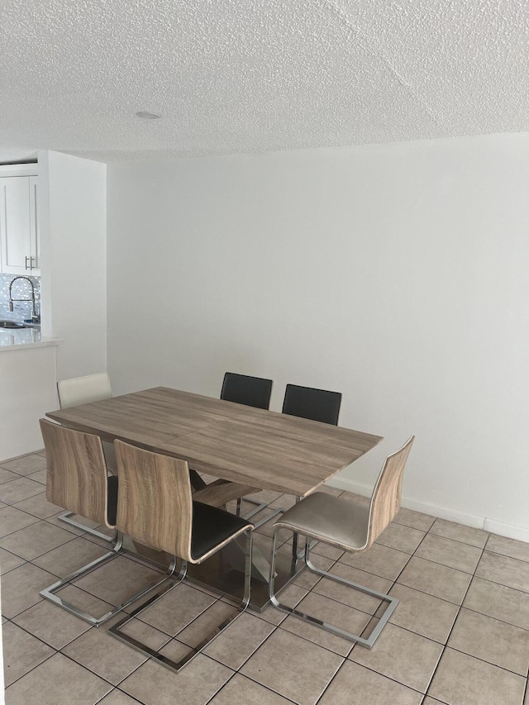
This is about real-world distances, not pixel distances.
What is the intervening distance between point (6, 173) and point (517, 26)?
15.5 feet

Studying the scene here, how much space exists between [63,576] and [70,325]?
259 cm

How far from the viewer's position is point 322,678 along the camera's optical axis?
2.22m

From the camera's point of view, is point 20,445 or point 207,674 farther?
point 20,445

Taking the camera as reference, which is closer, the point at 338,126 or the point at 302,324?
the point at 338,126

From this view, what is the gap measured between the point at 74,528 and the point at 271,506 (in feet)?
4.30

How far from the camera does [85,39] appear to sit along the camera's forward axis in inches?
82.7

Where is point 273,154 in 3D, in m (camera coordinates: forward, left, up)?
(4.14, -0.07, 1.51)

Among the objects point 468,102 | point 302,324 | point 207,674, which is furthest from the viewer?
point 302,324

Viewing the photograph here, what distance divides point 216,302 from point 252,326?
41cm

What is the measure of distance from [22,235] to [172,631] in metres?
4.06

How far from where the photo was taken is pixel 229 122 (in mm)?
3291

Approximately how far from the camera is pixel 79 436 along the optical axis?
246 cm

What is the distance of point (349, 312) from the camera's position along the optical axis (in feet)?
13.0

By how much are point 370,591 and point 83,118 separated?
320cm

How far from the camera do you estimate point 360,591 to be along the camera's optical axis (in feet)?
9.33

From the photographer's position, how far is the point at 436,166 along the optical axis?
3535 millimetres

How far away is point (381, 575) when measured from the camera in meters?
3.00

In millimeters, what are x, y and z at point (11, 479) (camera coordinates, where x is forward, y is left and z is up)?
(4023, 1877, -943)

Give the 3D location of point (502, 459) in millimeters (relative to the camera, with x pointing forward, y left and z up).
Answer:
(3510, -1536, -689)

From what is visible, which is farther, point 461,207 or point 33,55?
point 461,207

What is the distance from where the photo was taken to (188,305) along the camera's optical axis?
4758 mm

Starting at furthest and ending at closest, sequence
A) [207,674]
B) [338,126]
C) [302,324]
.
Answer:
1. [302,324]
2. [338,126]
3. [207,674]
